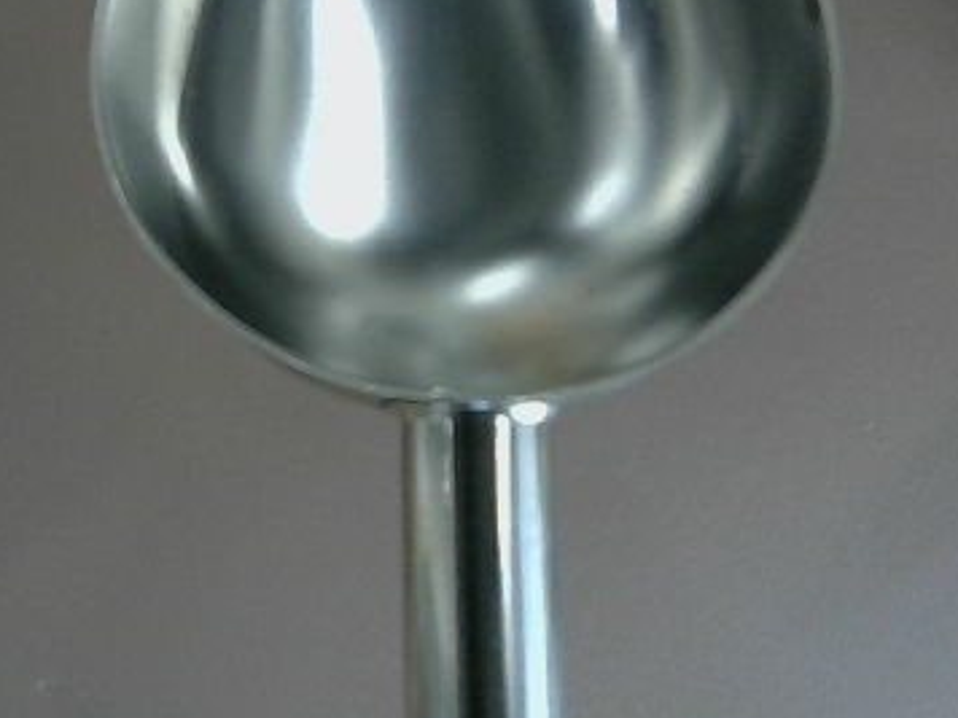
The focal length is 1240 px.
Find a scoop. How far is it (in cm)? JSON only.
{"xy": [461, 41], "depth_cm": 13.6}
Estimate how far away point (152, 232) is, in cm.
14.0
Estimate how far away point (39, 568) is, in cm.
36.5
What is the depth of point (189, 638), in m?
0.367
